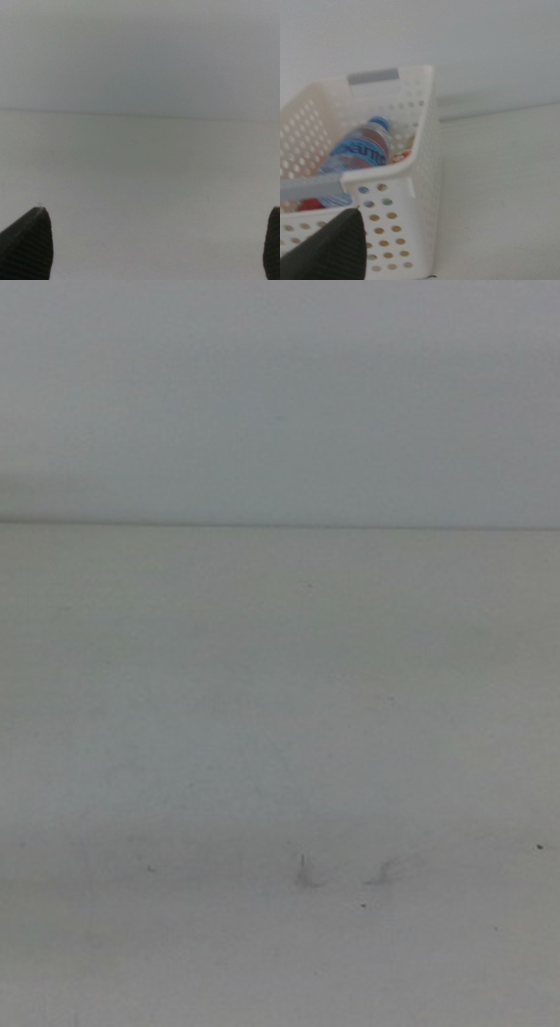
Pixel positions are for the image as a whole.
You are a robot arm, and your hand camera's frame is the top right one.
the matt grey strip near (374,76) sideways correction: left: 122 mm
fingertip plane to the matt grey strip near (374,76): 387 mm
